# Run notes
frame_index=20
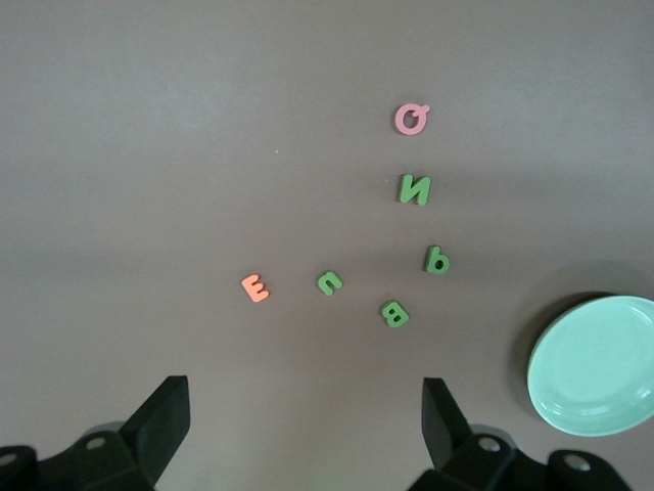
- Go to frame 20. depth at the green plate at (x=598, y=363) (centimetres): 51.3
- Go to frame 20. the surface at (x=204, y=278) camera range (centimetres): 47.5
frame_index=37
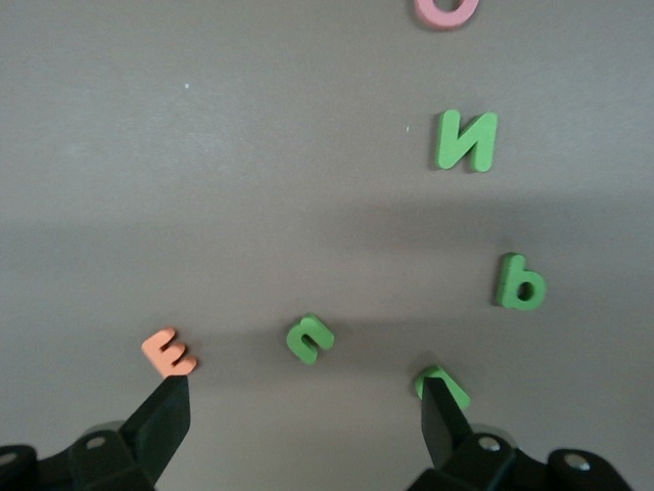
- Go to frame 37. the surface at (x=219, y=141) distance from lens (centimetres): 22.6
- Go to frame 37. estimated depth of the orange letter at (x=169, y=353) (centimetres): 24.3
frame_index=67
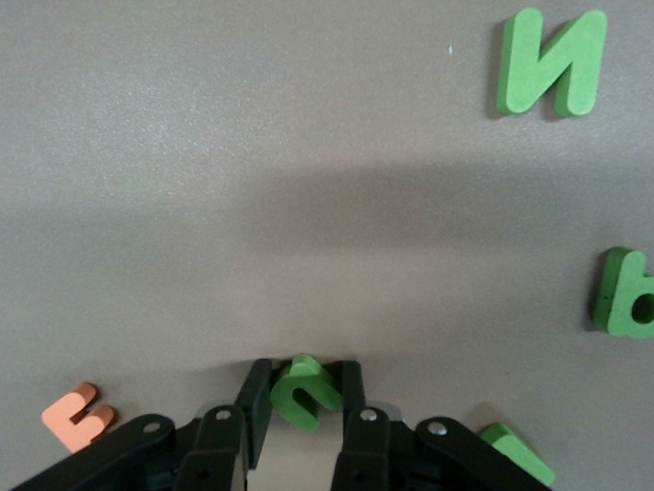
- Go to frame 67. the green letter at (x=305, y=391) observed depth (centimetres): 16.0
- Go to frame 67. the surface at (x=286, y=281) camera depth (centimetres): 15.0
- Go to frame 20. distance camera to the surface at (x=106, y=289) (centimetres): 47.5
